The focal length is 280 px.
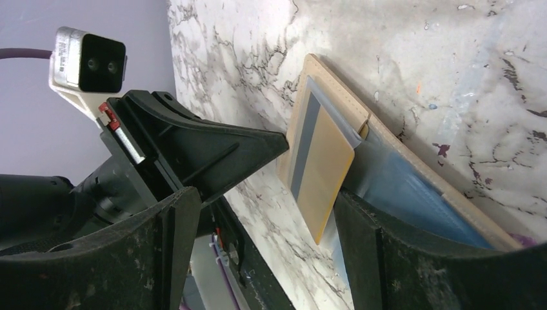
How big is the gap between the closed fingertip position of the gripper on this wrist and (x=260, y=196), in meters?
0.137

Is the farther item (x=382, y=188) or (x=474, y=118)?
(x=382, y=188)

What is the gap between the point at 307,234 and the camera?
0.217 meters

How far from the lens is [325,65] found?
0.505 feet

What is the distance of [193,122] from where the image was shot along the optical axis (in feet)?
0.687

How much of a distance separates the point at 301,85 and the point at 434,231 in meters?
0.108

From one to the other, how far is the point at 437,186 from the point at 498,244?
26mm

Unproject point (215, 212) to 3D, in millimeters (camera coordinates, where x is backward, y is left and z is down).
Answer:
(-420, 89, 84)

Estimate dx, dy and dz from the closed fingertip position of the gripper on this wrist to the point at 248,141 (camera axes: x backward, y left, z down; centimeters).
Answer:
(-5.4, 1.4, -3.0)

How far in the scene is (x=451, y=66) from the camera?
0.328 ft

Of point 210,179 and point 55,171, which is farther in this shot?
point 55,171

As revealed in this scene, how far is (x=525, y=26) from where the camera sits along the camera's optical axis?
8.0 cm

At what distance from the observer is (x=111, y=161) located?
0.217 metres

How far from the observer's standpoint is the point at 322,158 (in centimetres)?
15.7

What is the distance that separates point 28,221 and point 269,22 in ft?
0.692

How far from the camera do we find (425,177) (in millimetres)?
109

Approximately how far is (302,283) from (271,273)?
2.84 inches

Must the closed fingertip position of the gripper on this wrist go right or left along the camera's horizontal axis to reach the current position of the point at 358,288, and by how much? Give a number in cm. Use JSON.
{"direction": "right", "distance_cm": 3.7}

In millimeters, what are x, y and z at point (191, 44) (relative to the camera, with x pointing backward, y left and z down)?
(-391, 117, -157)

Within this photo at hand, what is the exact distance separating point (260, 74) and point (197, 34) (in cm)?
17.9

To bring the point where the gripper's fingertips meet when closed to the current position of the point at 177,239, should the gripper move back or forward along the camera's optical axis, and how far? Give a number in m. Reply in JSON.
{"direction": "back", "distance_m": 0.034}

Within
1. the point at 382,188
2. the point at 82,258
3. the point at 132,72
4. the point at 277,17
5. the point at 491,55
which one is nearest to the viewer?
the point at 82,258

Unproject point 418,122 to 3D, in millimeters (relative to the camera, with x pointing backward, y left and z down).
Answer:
(-116, -60, -14)

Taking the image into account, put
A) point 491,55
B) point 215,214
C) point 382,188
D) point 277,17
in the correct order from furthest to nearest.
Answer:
1. point 215,214
2. point 277,17
3. point 382,188
4. point 491,55

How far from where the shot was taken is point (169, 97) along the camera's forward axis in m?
0.238

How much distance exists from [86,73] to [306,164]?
171 mm

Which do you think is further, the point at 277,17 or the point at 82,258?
the point at 277,17
